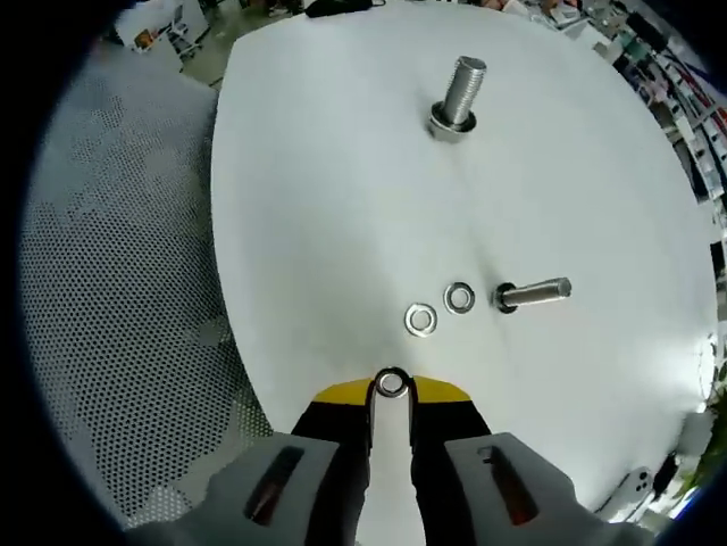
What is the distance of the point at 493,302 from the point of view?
0.458ft

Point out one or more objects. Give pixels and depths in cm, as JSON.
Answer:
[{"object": "slim threaded steel stud", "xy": [532, 294], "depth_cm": 10.2}, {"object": "white oval bench", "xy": [342, 171], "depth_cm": 15.4}, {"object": "small silver metal washer", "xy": [393, 383], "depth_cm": 12.8}]

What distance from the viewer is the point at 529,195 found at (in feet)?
0.511

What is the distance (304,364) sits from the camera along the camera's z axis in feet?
0.437

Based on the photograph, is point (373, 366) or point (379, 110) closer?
point (373, 366)

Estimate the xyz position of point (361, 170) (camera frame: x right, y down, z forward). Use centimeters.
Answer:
(-1.4, -7.0, 15.5)

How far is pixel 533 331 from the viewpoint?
138mm

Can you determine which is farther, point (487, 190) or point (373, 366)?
point (487, 190)

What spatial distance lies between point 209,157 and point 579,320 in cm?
36.0

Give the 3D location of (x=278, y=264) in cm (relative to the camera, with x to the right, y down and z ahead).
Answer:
(-6.6, -0.5, 14.3)

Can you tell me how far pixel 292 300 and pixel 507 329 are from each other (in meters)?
0.137

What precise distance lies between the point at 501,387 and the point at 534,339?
0.130 feet

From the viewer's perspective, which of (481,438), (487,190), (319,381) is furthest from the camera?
(487,190)

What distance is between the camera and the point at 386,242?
146 millimetres

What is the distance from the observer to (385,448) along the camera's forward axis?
124mm

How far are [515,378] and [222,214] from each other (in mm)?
240

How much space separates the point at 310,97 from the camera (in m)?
0.168

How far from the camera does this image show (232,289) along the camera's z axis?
139 mm
